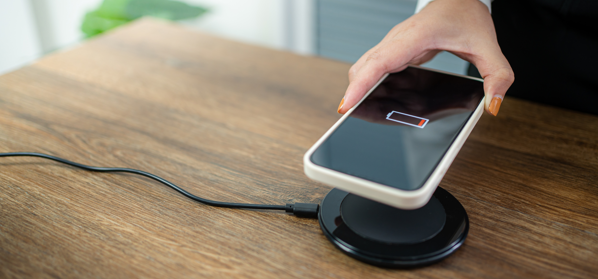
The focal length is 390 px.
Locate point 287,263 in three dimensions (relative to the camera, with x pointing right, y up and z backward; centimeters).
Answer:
(-1, -11, -35)

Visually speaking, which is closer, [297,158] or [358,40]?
[297,158]

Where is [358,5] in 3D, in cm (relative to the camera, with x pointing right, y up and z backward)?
(25, 56, -161)

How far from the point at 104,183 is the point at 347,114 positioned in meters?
0.29

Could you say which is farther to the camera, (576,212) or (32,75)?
(32,75)

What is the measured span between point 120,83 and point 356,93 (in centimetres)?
44

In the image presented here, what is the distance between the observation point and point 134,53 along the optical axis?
0.77 metres

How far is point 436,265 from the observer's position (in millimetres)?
340

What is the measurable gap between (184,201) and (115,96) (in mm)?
306

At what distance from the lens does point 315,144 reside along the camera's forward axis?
353 millimetres

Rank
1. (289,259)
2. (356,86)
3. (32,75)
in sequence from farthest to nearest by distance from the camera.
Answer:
(32,75) → (356,86) → (289,259)

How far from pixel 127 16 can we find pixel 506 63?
169 cm

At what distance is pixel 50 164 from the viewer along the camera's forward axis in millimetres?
475

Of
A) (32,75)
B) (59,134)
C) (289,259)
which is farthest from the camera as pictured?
(32,75)

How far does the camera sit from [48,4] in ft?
7.00

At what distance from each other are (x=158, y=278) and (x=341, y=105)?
25 centimetres

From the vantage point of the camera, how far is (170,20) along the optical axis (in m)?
1.64

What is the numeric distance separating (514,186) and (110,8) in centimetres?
180

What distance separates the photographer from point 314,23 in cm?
174

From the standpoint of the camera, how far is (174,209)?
409mm

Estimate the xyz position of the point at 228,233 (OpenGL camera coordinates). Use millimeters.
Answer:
(-69, -92, -379)

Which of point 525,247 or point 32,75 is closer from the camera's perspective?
point 525,247

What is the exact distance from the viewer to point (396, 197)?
29cm
